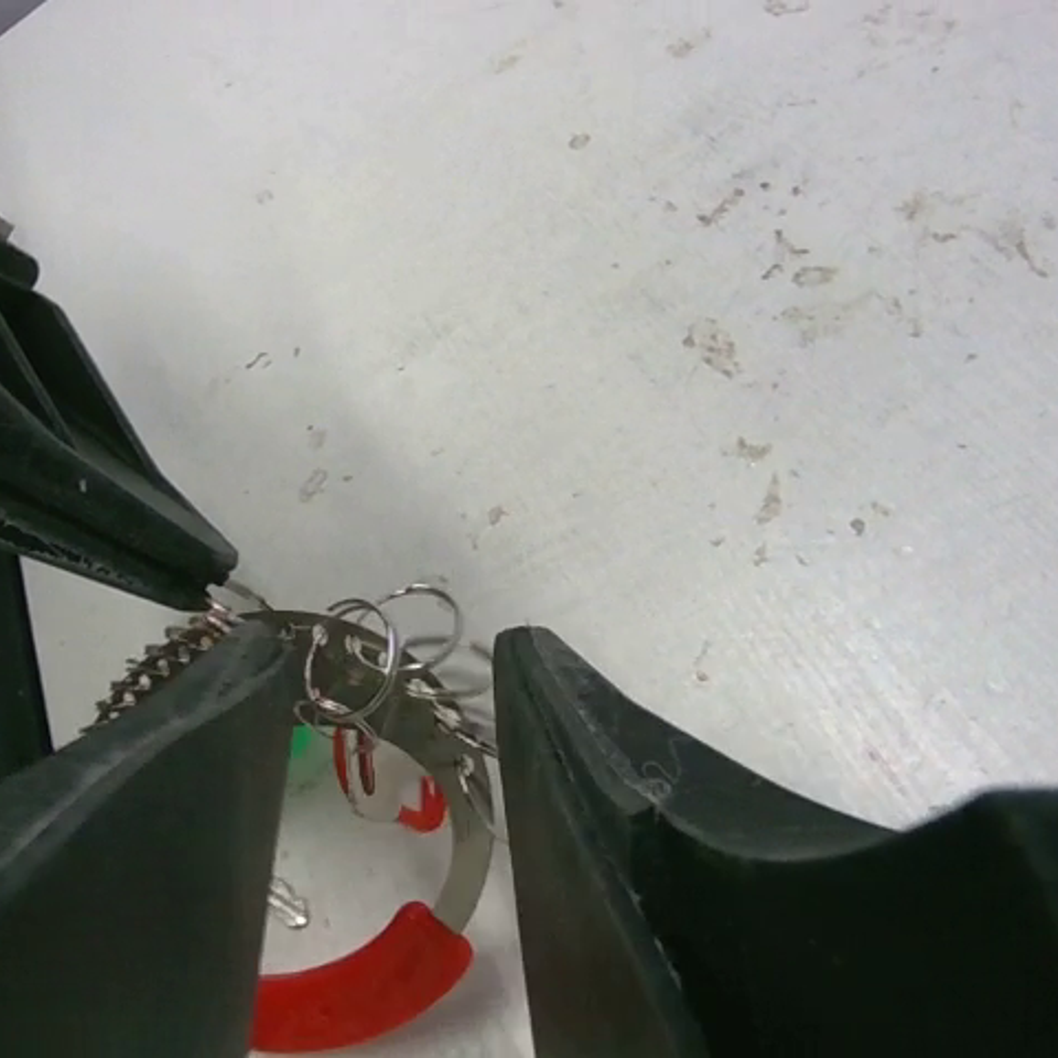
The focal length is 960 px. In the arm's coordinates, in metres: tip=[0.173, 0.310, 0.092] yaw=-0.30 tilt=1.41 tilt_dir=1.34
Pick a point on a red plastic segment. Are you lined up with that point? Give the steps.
Red plastic segment: pixel (336, 1003)
Going straight down, the gripper lands at: (559, 787)
Error right in the image ≈ -0.044 m
Error up in the image ≈ -0.046 m
Image right, in the arm's axes = (cos(yaw), sin(yaw)) = (cos(-0.30), sin(-0.30)) = (0.955, -0.296)
Image up, in the arm's axes = (-sin(yaw), cos(yaw)) = (0.296, 0.955)
Move = error right × image right + error up × image up = -0.044 × (0.955, -0.296) + (-0.046) × (0.296, 0.955) = (-0.056, -0.031) m
Target = tip + move = (0.173, 0.310) + (-0.056, -0.031) = (0.117, 0.279) m
Length of the move = √((-0.056)² + (-0.031)²) = 0.064 m
Lined up (within 0.02 m)? 0.064 ≥ 0.02, so no
